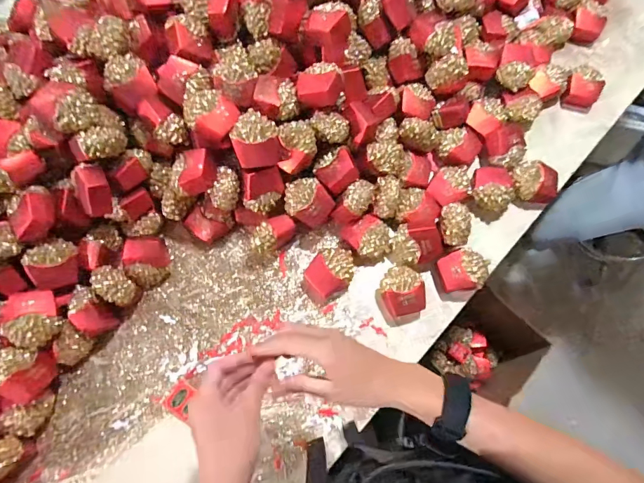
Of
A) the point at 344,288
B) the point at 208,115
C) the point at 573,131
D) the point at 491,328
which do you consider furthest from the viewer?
the point at 491,328

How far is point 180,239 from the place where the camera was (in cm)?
69.4

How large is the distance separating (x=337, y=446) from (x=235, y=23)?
70.1 centimetres

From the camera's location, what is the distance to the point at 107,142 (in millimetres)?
583

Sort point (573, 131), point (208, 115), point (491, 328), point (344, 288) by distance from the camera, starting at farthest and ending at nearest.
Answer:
point (491, 328) > point (573, 131) > point (344, 288) > point (208, 115)

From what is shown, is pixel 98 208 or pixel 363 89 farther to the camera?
pixel 363 89

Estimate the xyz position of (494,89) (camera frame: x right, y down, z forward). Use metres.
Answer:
(0.334, -0.294, 0.758)

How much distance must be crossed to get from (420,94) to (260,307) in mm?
479

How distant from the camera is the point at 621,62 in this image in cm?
79.3

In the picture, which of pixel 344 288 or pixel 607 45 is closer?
pixel 344 288

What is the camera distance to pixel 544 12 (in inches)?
32.49

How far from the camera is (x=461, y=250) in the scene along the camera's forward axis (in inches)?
25.53

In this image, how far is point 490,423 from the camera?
0.343 m

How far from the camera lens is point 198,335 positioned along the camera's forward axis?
650 mm

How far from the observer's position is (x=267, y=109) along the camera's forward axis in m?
0.628

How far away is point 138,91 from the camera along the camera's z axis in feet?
2.015

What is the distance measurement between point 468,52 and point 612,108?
32.8 centimetres

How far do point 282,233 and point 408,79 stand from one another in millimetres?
375

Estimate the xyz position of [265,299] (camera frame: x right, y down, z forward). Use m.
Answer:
(-0.097, 0.100, 0.676)

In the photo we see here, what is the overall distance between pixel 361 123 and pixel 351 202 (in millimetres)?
134

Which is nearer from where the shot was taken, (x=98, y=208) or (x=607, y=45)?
(x=98, y=208)

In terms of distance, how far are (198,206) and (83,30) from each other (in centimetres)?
35.6

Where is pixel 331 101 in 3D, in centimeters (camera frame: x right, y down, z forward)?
(1.5, -22.6, 63.3)
